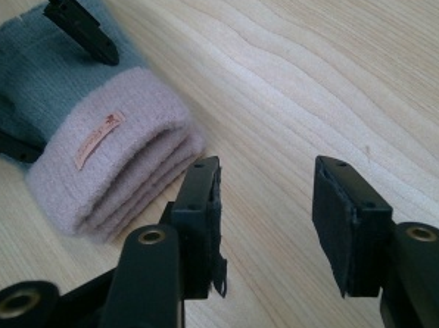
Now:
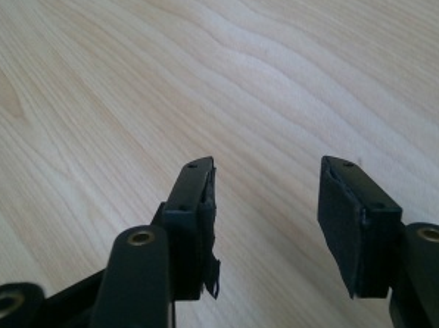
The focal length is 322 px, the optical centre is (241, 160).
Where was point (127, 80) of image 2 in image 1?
[163, 69]
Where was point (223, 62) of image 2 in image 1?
[250, 58]
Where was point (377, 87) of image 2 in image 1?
[384, 87]
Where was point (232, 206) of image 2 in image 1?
[257, 182]
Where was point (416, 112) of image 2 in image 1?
[415, 110]
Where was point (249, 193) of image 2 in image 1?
[273, 171]
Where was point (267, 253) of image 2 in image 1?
[287, 222]
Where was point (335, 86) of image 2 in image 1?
[348, 84]
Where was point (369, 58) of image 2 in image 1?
[377, 62]
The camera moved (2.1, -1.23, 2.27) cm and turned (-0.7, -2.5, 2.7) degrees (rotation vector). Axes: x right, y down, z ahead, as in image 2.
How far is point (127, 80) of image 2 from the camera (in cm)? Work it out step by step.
Same point in image 1: (163, 69)
Lens distortion: small
Without the rotation = (163, 69) rotated by (0.7, 2.5, -2.7) degrees = (173, 69)
Shift in x = 173 - 127 = 46 px
Pixels from centre = 173 - 241 = -68 px
Depth = (focal length · move right - pixels from centre · move ahead) / shift = (322 · 2.1 - (-68) · 2.27) / 46 = (676.2 - (-154.36)) / 46 = 830.56 / 46 = 18.1 cm
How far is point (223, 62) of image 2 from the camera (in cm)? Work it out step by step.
Same point in image 1: (250, 58)
Lens distortion: small
Without the rotation = (250, 58) rotated by (0.7, 2.5, -2.7) degrees = (259, 53)
Shift in x = 259 - 223 = 36 px
Pixels from centre = 259 - 241 = 18 px
Depth = (focal length · move right - pixels from centre · move ahead) / shift = (322 · 2.1 - 18 · 2.27) / 36 = (676.2 - 40.86) / 36 = 635.34 / 36 = 17.6 cm
